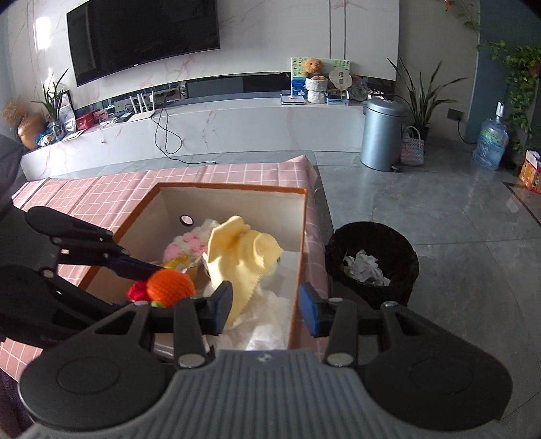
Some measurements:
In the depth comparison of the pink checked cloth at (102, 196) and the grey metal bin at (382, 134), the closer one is the pink checked cloth.
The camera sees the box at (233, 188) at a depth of 32.4 cm.
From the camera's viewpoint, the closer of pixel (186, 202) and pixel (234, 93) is pixel (186, 202).
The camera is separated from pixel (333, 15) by 112.7 cm.
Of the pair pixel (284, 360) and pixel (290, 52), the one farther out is pixel (290, 52).
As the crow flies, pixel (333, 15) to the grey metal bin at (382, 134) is 85.7 cm.
